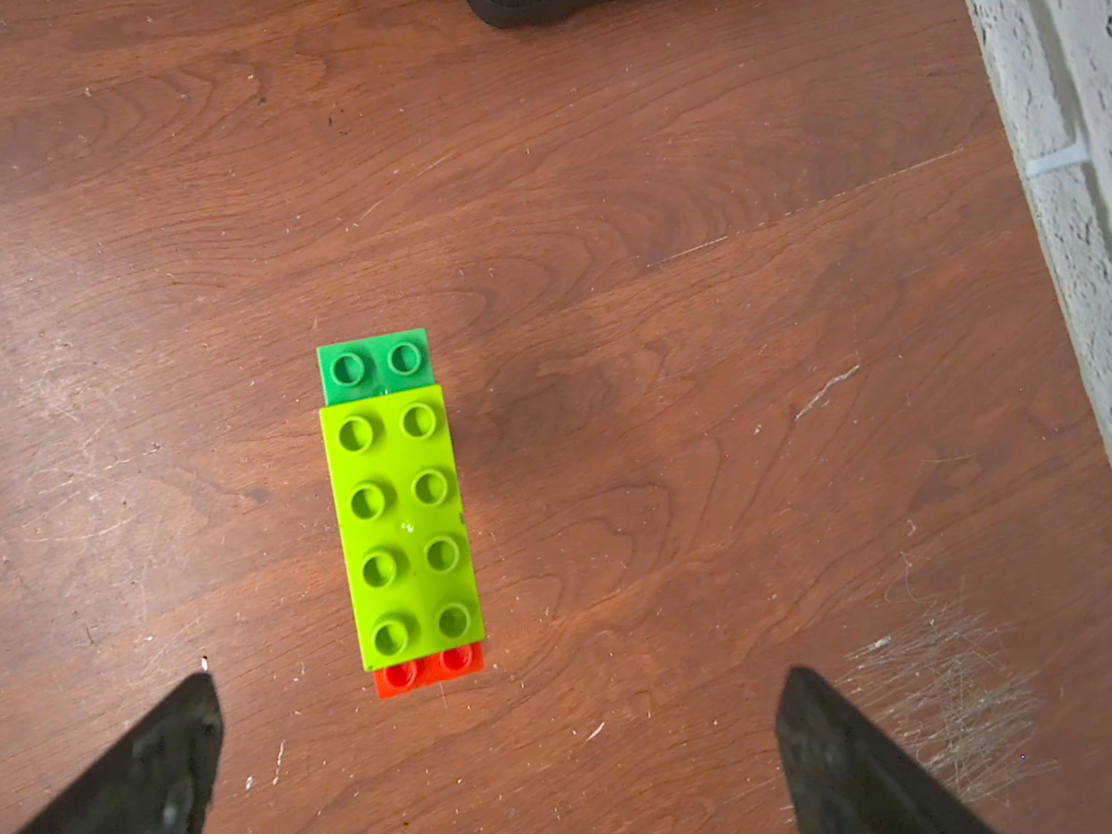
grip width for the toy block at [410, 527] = 3.1 cm.
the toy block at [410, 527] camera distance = 15.1 cm.
